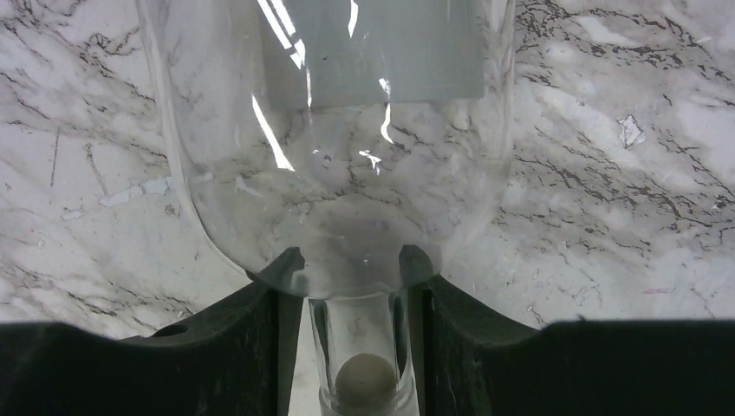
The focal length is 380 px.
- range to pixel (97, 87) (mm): 169
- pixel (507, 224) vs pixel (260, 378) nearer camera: pixel (260, 378)
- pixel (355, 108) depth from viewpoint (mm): 142
